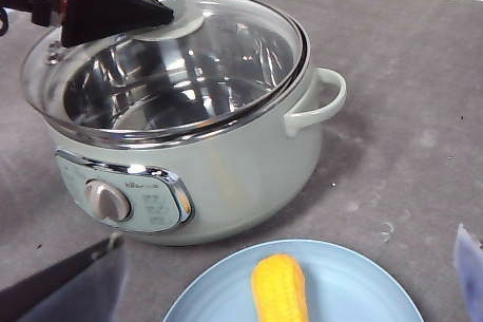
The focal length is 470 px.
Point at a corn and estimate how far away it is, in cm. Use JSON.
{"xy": [278, 281], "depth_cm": 35.9}
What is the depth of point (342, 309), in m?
0.377
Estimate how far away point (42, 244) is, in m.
0.456
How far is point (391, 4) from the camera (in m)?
0.741
